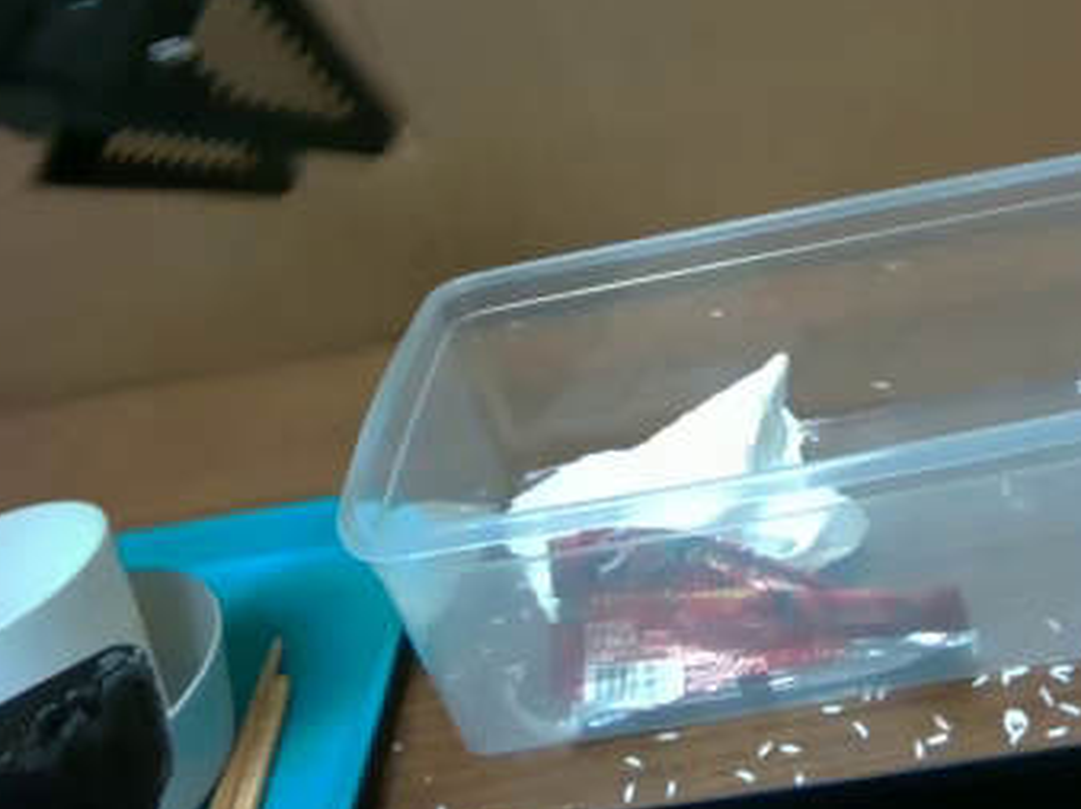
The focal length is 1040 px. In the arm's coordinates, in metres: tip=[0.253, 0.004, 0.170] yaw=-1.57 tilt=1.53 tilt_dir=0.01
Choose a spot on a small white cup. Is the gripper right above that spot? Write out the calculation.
Small white cup: at (30, 615)
Where the gripper would land: below the image
Offset right in the image ~ -0.202 m
Offset up in the image ~ 0.155 m
Image right, in the arm's axes = (cos(yaw), sin(yaw)) = (cos(-1.57), sin(-1.57)) = (0.001, -1.000)
Image up, in the arm's axes = (-sin(yaw), cos(yaw)) = (1.000, 0.001)
Move = offset right * image right + offset up * image up = -0.202 * (0.001, -1.000) + 0.155 * (1.000, 0.001) = (0.155, 0.202) m
Goal = tip + move = (0.253, 0.004) + (0.155, 0.202) = (0.408, 0.206) m
Length of the move = sqrt(0.155**2 + 0.202**2) = 0.255 m
Lined up (within 0.02 m)? 0.255 >= 0.02, so no
